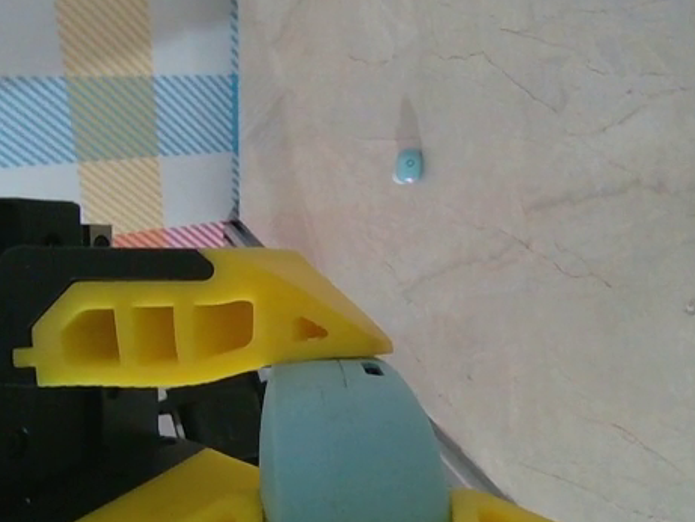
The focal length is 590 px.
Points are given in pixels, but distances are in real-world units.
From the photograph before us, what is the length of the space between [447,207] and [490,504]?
28.7 centimetres

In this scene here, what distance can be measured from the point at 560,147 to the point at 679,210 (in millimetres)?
65

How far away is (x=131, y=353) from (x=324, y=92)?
392 mm

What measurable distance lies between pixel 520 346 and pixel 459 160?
0.110 meters

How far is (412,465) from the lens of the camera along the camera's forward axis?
0.084 metres

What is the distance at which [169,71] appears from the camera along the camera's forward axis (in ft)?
2.127

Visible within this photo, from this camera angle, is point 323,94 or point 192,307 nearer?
point 192,307

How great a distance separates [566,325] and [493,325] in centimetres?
5.2

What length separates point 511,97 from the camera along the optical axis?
0.986ft

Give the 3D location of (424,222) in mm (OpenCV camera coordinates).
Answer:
(49, -24, 380)

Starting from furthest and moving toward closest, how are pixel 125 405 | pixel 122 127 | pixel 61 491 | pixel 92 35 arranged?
1. pixel 122 127
2. pixel 92 35
3. pixel 125 405
4. pixel 61 491

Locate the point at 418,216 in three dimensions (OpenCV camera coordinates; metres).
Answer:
(0.046, -0.028, 0.384)

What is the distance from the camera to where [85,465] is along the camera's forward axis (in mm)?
143

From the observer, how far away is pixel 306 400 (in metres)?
0.092

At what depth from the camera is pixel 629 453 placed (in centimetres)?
26.4

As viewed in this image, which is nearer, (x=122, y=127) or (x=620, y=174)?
(x=620, y=174)

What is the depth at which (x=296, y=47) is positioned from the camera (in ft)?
1.641

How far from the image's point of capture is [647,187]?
0.242 m

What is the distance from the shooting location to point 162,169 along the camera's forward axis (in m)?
0.685

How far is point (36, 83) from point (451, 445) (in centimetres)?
52.0

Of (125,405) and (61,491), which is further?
(125,405)

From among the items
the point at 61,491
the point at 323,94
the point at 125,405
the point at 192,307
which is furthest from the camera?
the point at 323,94

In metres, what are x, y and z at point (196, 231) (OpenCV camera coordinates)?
(-0.186, -0.036, 0.736)
